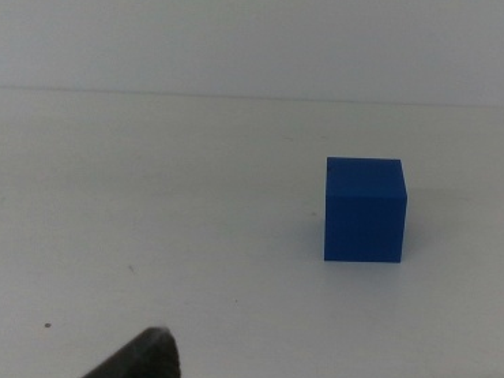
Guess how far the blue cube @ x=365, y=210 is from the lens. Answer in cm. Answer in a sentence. The camera is separated from the blue cube @ x=365, y=210 by 38.0 cm.
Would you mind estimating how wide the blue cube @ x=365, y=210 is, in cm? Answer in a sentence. The real width of the blue cube @ x=365, y=210 is roughly 5.0 cm.
